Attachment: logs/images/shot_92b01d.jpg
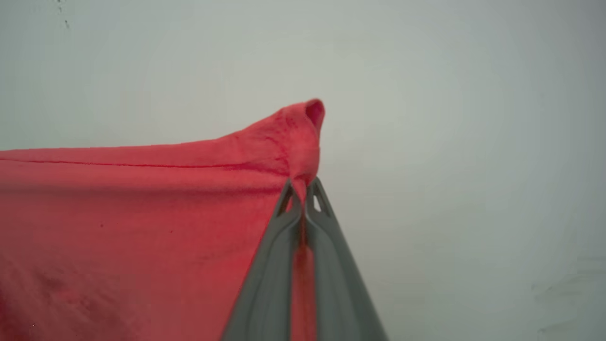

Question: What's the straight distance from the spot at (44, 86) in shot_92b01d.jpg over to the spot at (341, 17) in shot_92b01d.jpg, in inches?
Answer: 17.1

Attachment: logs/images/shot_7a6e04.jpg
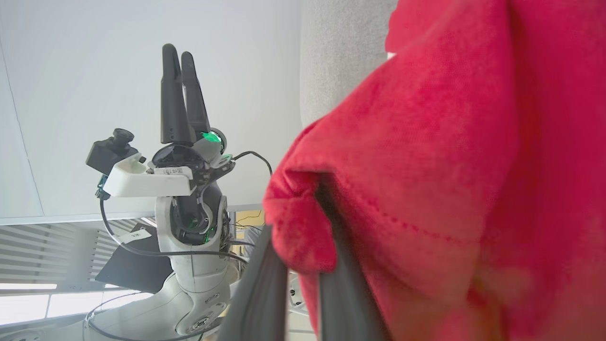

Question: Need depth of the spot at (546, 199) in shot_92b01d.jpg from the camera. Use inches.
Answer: 10.5

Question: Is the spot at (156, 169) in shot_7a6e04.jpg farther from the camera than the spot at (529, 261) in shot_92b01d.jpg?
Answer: No.

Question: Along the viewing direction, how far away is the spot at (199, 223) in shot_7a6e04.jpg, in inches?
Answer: 9.9

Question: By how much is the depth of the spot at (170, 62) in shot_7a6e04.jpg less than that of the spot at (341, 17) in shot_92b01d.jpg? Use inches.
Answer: 1.6

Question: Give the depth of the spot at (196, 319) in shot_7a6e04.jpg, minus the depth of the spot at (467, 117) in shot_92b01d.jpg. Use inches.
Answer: 2.6

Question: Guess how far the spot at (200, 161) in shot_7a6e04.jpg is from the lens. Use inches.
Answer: 8.4

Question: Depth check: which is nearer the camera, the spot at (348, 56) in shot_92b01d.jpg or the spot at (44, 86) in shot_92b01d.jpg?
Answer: spot at (348, 56) in shot_92b01d.jpg

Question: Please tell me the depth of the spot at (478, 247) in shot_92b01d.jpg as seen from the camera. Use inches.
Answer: 12.1

